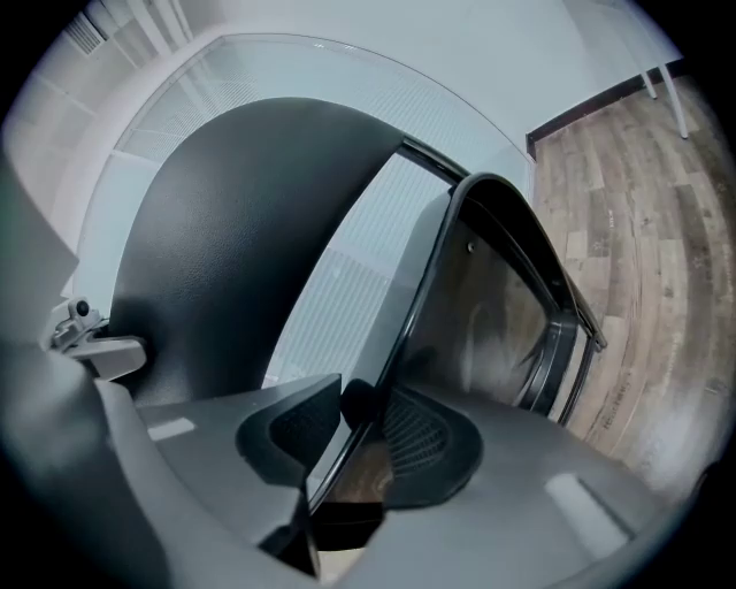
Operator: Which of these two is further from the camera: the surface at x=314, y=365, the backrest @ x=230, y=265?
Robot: surface at x=314, y=365
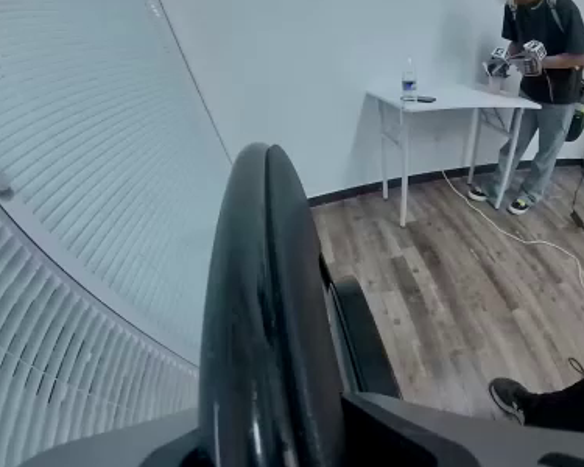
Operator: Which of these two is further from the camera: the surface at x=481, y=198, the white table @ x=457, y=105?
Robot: surface at x=481, y=198
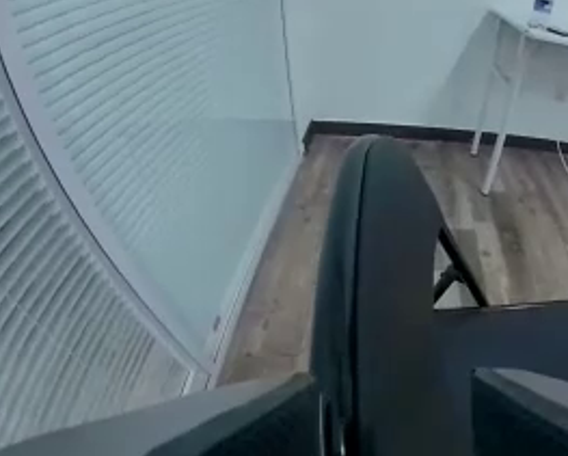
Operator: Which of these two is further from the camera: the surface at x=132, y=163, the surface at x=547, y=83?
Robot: surface at x=547, y=83
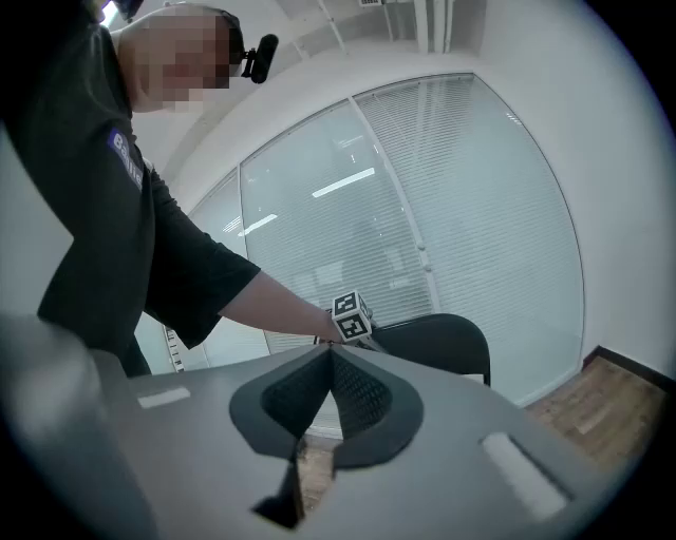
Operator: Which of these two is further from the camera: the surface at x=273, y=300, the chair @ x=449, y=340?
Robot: chair @ x=449, y=340
